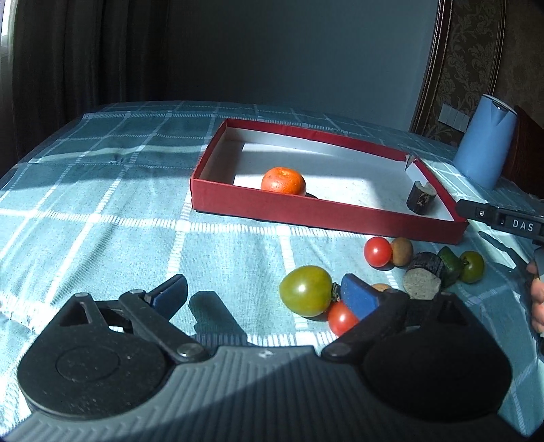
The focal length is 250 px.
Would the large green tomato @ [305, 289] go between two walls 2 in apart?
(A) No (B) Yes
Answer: B
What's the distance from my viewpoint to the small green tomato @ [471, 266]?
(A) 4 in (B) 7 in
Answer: B
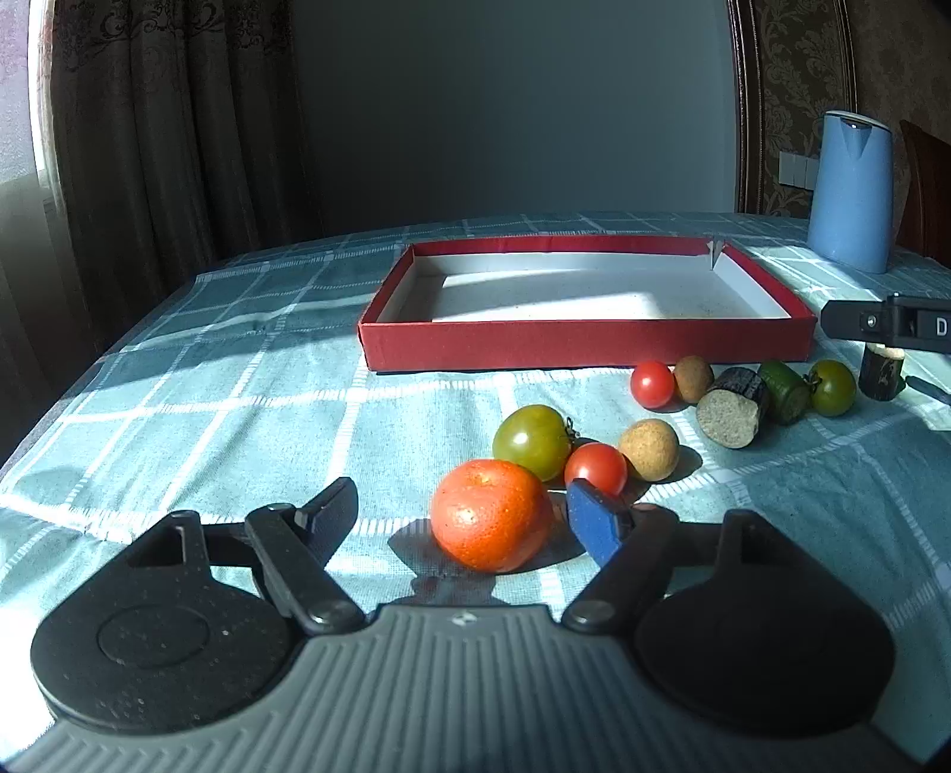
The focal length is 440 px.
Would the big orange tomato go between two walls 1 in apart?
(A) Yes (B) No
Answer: B
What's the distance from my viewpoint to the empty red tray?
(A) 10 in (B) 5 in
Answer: A
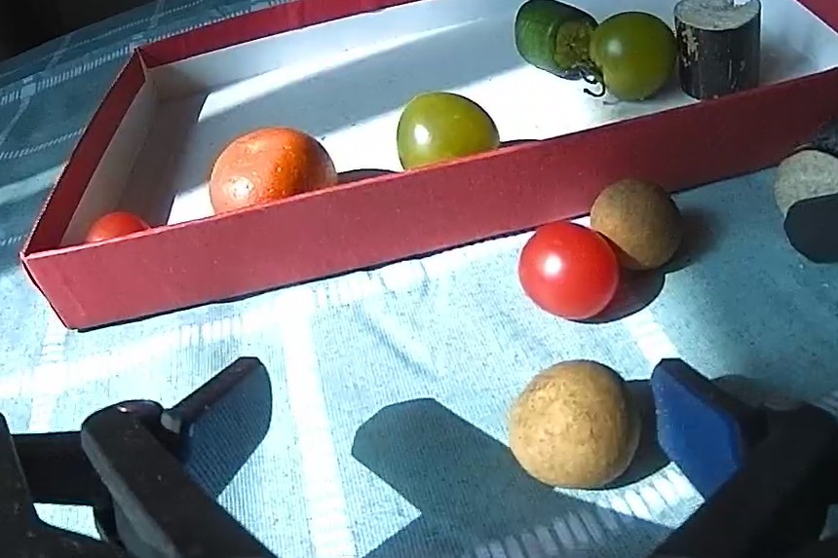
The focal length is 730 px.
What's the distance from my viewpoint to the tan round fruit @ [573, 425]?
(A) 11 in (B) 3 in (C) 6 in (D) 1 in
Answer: C
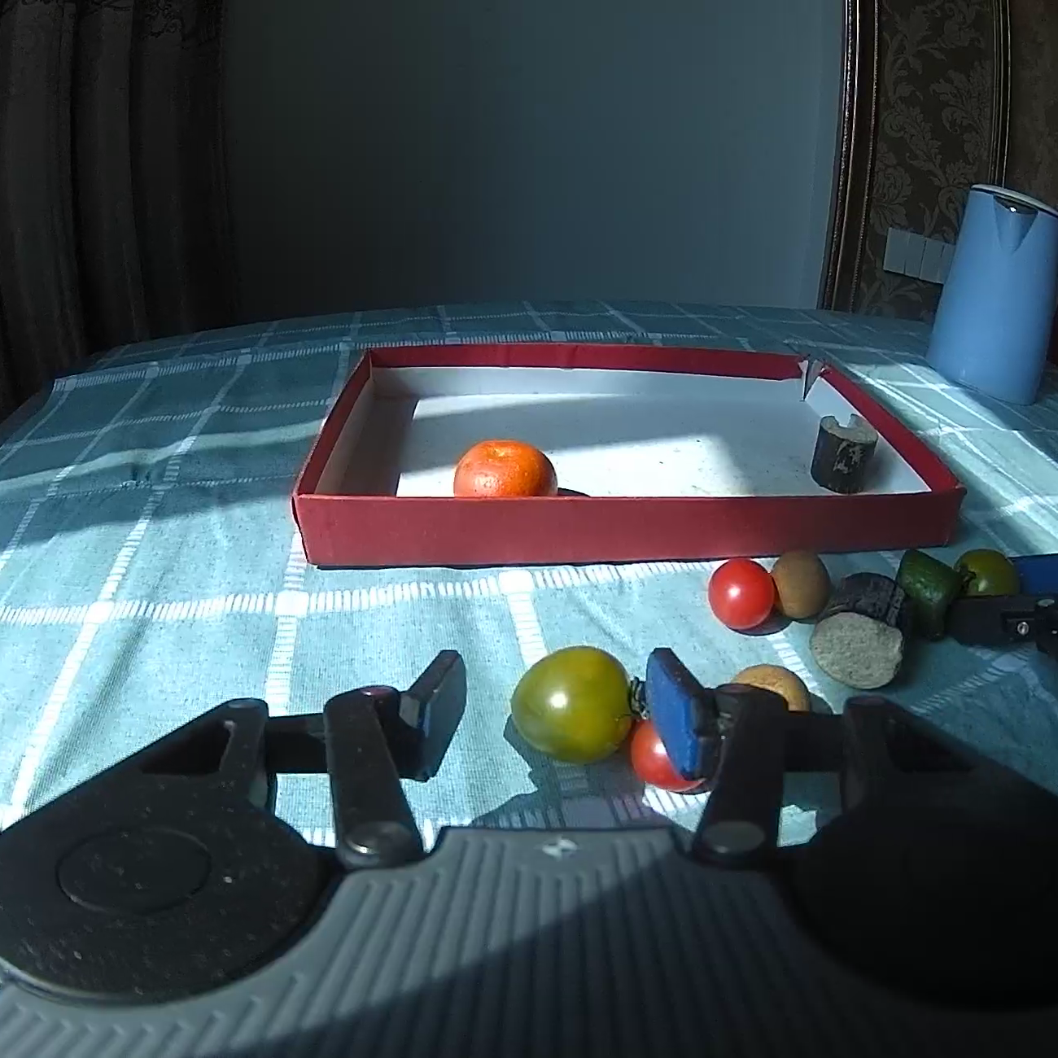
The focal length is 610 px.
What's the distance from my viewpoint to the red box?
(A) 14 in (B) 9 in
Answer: B
